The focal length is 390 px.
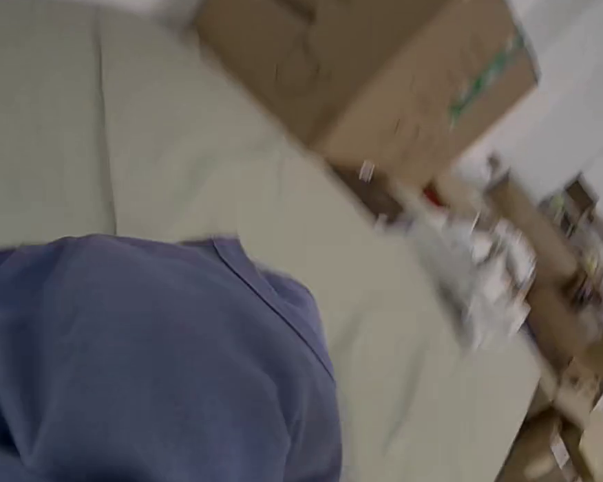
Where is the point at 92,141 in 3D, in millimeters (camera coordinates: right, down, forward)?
(-208, -112, 363)

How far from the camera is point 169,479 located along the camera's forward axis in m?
0.077

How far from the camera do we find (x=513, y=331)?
2.342 ft

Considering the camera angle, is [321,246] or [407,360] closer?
[407,360]

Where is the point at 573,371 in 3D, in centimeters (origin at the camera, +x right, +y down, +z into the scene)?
(101.9, 40.3, 117.8)

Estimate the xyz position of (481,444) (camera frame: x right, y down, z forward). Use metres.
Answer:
(0.250, 0.252, 0.440)

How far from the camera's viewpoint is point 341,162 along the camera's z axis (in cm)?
78.4

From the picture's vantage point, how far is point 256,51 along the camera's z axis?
0.794m

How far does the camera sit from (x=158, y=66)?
61.3 centimetres

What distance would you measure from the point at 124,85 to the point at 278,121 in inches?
12.66

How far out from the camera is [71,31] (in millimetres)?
541

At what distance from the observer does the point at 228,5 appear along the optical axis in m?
0.855

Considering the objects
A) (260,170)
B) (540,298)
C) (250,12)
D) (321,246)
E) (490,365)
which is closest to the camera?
(321,246)

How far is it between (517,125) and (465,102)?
177.9 cm

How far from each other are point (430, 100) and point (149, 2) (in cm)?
70.5

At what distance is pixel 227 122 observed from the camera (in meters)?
0.592

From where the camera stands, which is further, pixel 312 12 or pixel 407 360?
pixel 312 12

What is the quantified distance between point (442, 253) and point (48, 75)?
0.693m

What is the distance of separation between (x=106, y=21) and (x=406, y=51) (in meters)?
0.560

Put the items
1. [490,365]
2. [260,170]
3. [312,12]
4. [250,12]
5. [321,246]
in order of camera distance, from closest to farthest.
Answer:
1. [321,246]
2. [260,170]
3. [490,365]
4. [312,12]
5. [250,12]

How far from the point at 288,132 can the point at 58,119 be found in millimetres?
444

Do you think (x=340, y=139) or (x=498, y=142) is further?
(x=498, y=142)

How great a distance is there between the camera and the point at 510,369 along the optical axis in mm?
690
